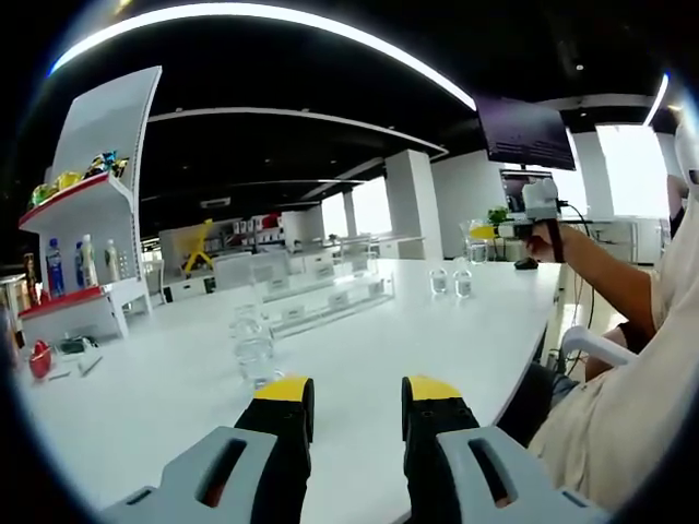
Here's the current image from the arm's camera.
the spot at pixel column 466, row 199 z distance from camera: 472.7 centimetres
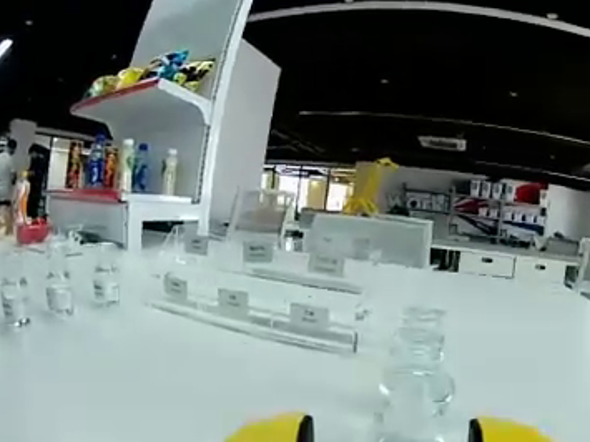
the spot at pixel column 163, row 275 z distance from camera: 53.6 centimetres
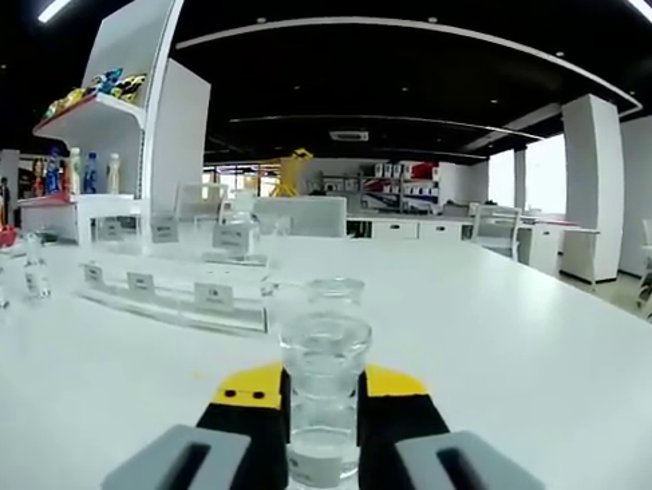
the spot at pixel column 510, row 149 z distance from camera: 462.6 centimetres
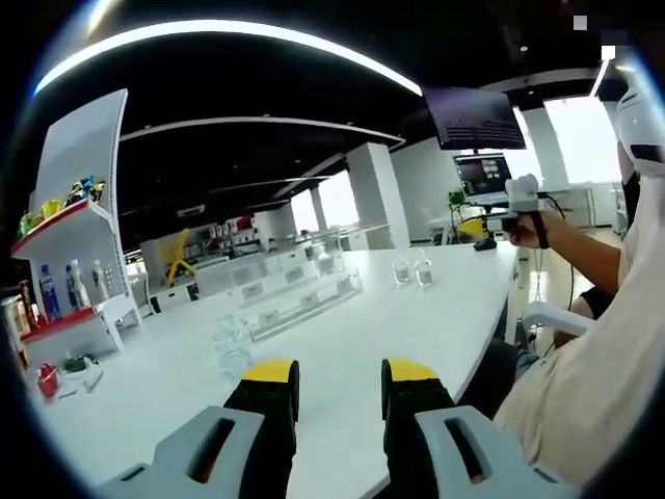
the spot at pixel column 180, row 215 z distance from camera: 462.6 centimetres
